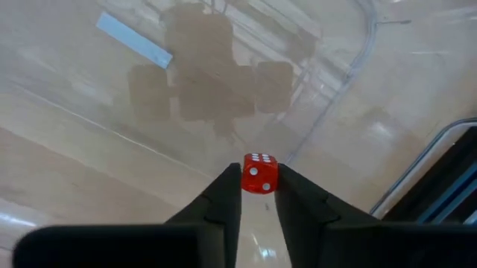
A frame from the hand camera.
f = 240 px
[request] my fingertips and the tiny red die located at column 260, row 173: how far apart, in cm? No need to be exact.
[reply] around 1 centimetre
